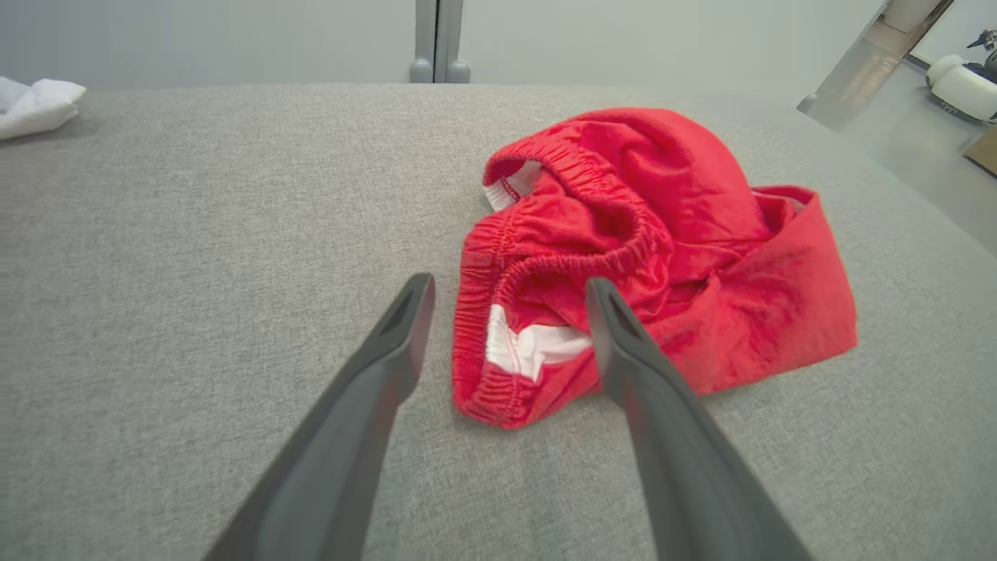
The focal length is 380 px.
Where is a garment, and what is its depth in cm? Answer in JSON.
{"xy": [628, 205], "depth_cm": 15.1}
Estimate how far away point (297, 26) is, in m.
0.541
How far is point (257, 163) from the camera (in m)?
0.218
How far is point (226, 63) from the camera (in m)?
0.532
